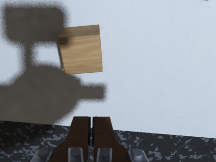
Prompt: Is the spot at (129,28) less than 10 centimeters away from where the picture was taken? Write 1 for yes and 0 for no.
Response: 0

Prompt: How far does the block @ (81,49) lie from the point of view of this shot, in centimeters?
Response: Somewhere near 19.4 centimeters.

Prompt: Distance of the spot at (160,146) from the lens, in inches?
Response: 13.0 inches.

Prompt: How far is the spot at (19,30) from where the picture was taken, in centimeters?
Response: 22.2 centimeters.

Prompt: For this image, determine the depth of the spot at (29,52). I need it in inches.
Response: 9.3 inches from the camera.

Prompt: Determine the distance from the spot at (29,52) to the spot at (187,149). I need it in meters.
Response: Roughly 0.289 meters in a straight line.

